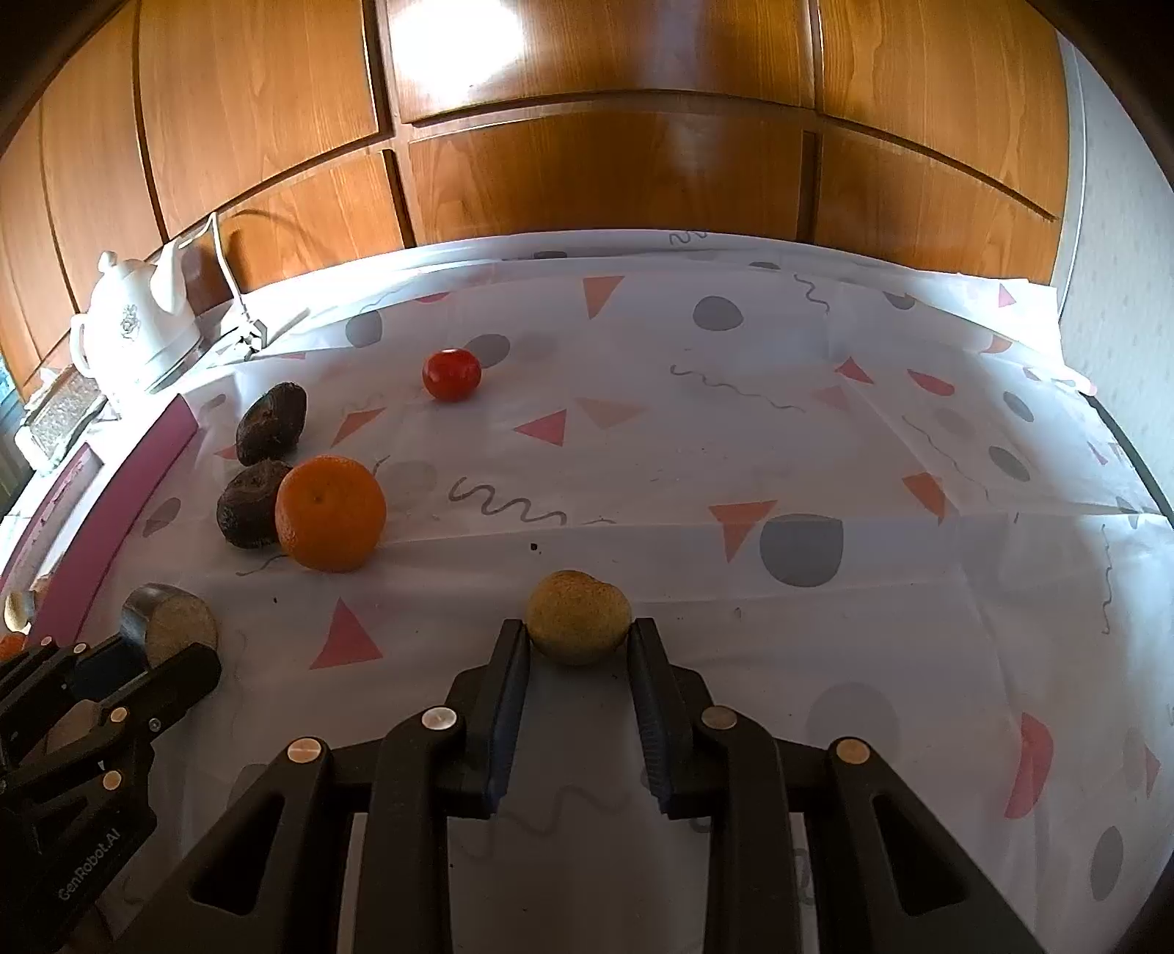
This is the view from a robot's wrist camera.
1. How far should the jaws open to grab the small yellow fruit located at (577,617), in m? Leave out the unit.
0.027
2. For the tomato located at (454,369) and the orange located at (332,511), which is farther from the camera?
tomato
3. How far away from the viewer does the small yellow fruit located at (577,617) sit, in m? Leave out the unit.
0.111
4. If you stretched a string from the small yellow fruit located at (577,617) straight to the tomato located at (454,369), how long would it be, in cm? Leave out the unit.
14.9
